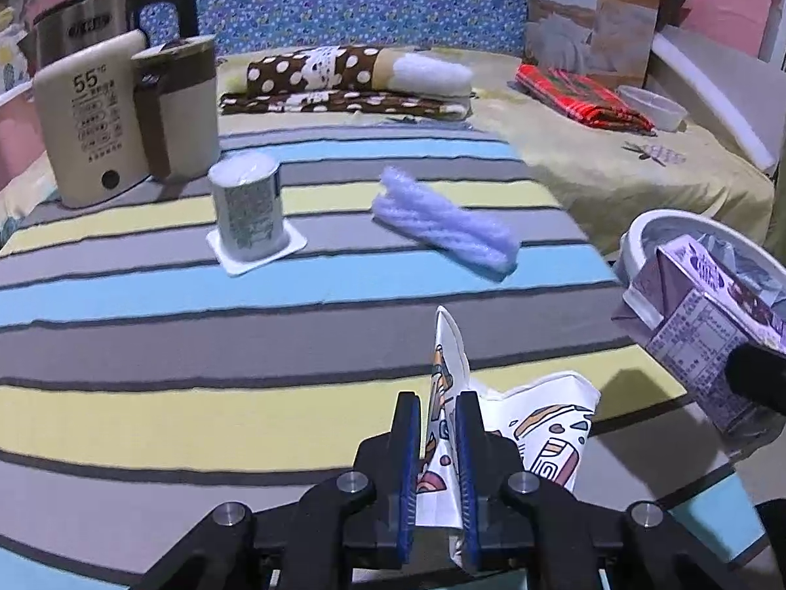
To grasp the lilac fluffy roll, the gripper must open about 0.032m.
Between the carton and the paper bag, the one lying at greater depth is the paper bag.
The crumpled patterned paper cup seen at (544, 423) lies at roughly 0.131m from the camera.
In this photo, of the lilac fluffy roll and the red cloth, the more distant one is the red cloth.
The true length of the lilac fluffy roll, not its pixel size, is 0.107m.
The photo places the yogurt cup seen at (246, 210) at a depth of 0.224m.
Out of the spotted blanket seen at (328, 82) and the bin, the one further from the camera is the spotted blanket.
